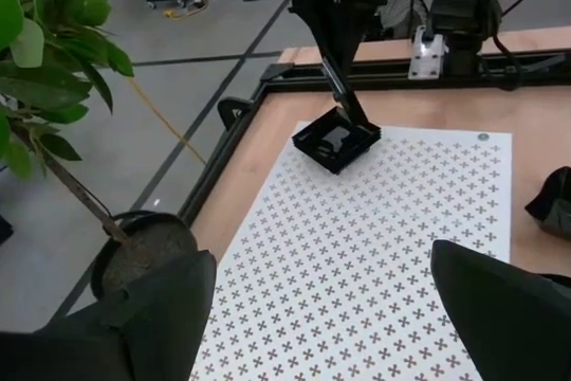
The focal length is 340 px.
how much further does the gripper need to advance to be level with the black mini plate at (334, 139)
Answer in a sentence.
Projected onto the approach axis, the distance from the fingertips to the black mini plate at (334, 139) comes to 239 mm.
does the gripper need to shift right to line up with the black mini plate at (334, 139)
yes
